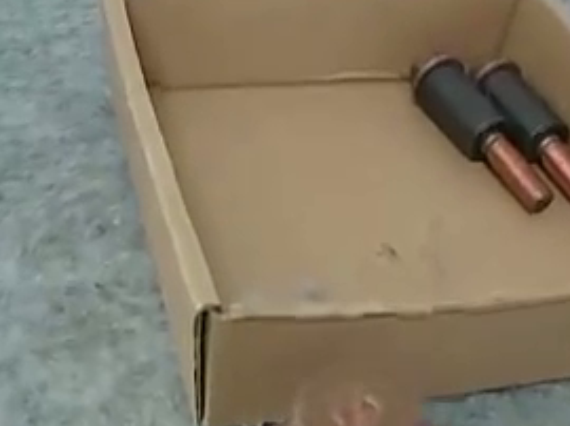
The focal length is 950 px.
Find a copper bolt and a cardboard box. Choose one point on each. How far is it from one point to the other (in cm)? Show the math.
Copper bolt: pixel (503, 157), depth: about 37.2 cm
Cardboard box: pixel (326, 235), depth: about 33.9 cm
Offset in the image plane: about 7.4 cm
Depth offset = 37.2 - 33.9 = 3.3 cm
Total distance = sqrt(offset in the image plane^2 + depth offset^2) = sqrt(7.4^2 + 3.3^2) = 8.1 cm
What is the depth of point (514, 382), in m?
0.292
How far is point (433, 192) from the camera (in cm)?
36.6
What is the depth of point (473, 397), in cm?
29.2
